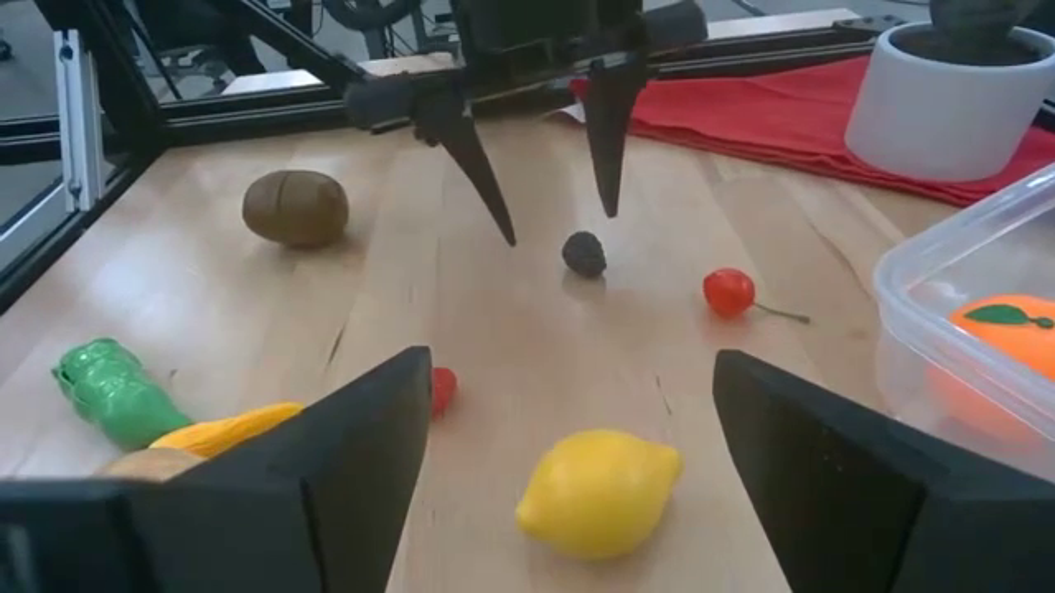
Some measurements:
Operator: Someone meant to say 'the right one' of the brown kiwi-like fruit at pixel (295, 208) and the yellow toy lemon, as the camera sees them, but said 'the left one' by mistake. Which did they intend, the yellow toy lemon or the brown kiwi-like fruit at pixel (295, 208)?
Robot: The yellow toy lemon.
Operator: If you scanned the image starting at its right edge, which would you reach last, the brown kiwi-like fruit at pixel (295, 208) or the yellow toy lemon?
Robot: The brown kiwi-like fruit.
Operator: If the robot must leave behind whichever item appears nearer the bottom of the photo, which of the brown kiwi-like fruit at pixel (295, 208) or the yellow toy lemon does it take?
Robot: The brown kiwi-like fruit.
